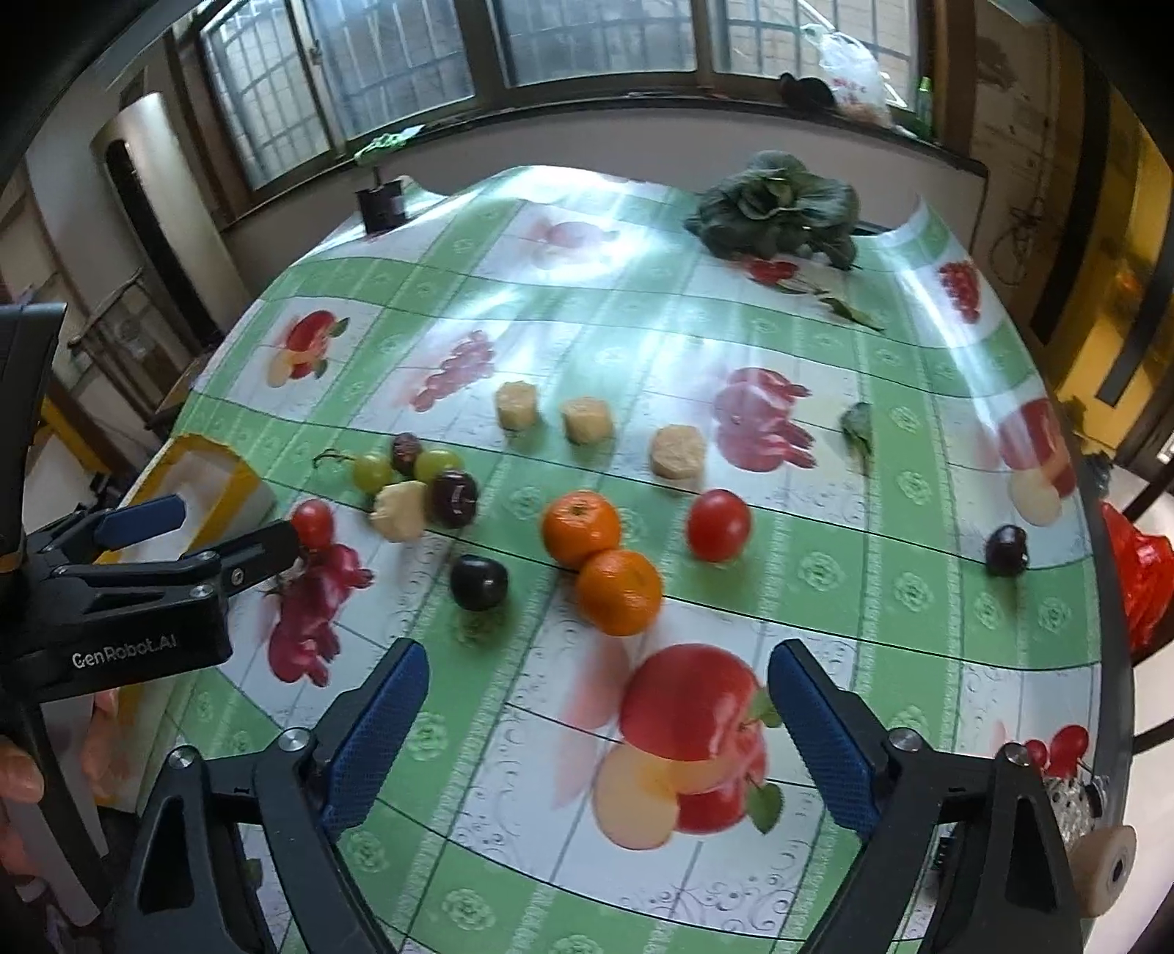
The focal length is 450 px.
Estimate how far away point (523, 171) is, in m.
0.439
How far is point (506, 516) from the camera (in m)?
0.235
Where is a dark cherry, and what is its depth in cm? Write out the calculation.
Pixel: (454, 488)
Opposite edges: (454, 470), (454, 528)
Size in the image = 528 - 470 = 58 px
Actual size ≈ 2.9 cm
Depth = focal length × actual size / size in the image = 450 × 2.9 / 58 = 22.5 cm
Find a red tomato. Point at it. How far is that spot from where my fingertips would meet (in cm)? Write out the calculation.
Where the fingertips would meet: at (594, 645), depth ≈ 12.9 cm
Red tomato: at (719, 514), depth ≈ 19.1 cm
Forward = object depth - fingertip depth = 19.1 - 12.9 = 6.2 cm
Right of the fingertips ≈ 5.5 cm
Down from the fingertips ≈ -3.9 cm
Straight-line distance = √(forward² + right² + down²) = √(6.2² + 5.5² + (-3.9)²) = 9.2 cm
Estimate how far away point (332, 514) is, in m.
0.232
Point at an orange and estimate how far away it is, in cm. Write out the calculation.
Pixel: (617, 588)
Opposite edges: (619, 549), (619, 635)
Size in the image = 635 - 549 = 86 px
Actual size ≈ 3.5 cm
Depth = focal length × actual size / size in the image = 450 × 3.5 / 86 = 18.3 cm
